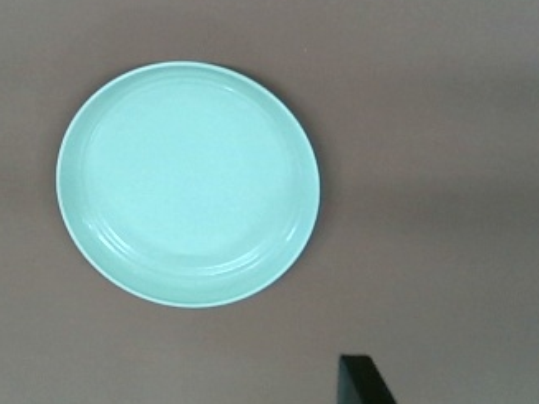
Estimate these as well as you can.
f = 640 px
The arm's lateral step to align the jaws with the blue plate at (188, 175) is 6 mm to the right.
Only counting the approach direction, the blue plate is forward of the fingertip plane by 333 mm.
